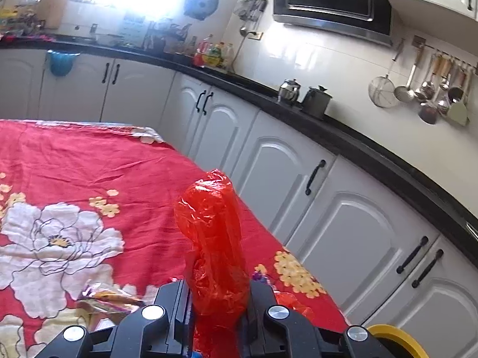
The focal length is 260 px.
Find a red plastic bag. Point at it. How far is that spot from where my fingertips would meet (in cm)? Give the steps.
Where the fingertips would meet: pixel (211, 270), depth ≈ 13.1 cm
Red plastic bag: pixel (206, 212), depth ≈ 9.0 cm
Ahead = object depth - fingertip depth = 9.0 - 13.1 = -4.1 cm
Right of the fingertips ≈ -0.2 cm
Down from the fingertips ≈ -3.2 cm
Total distance = √(ahead² + right² + down²) = √((-4.1)² + (-0.2)² + (-3.2)²) = 5.2 cm
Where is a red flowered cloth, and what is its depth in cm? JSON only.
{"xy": [0, 217], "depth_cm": 22.5}
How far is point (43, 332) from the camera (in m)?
0.159
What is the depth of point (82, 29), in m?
1.411
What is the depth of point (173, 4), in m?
1.611
